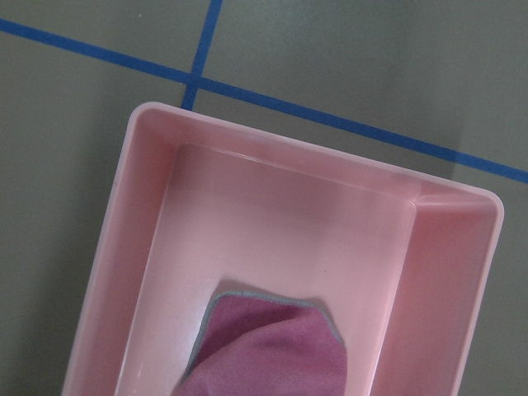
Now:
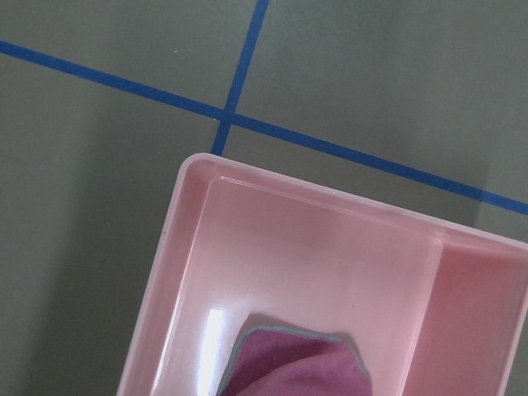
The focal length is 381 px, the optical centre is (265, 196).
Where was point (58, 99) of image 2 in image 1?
[23, 66]
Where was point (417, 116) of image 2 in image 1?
[388, 77]
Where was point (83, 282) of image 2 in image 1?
[52, 250]
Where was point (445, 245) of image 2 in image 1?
[418, 206]
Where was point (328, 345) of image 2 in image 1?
[300, 310]
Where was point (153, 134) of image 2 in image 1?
[118, 99]
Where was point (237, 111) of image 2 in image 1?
[203, 75]
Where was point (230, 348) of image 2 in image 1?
[201, 315]
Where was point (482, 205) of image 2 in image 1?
[456, 166]
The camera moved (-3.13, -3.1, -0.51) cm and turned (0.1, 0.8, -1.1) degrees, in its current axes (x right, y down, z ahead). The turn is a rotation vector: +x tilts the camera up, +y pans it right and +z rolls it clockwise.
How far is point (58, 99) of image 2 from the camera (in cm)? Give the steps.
Same point in image 1: (23, 66)
Lens distortion: small
With the camera's turn undone = (23, 66) rotated by (-0.1, -0.8, 1.1) degrees = (18, 61)
Disparity in x = 18 - 58 = -40 px
Pixels from centre = 18 - 265 = -247 px
Depth = (focal length × move right - pixels from centre × move ahead) / disparity = (381 × (-3.13) - (-247) × (-0.51)) / (-40) = (-1192.53 - 125.97) / (-40) = -1318.5 / (-40) = 33.0 cm
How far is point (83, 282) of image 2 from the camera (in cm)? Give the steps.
Same point in image 1: (52, 250)
Lens distortion: small
With the camera's turn undone = (52, 250) rotated by (-0.1, -0.8, 1.1) degrees = (44, 247)
Disparity in x = 44 - 83 = -39 px
Pixels from centre = 44 - 265 = -221 px
Depth = (focal length × move right - pixels from centre × move ahead) / disparity = (381 × (-3.13) - (-221) × (-0.51)) / (-39) = (-1192.53 - 112.71) / (-39) = -1305.24 / (-39) = 33.5 cm
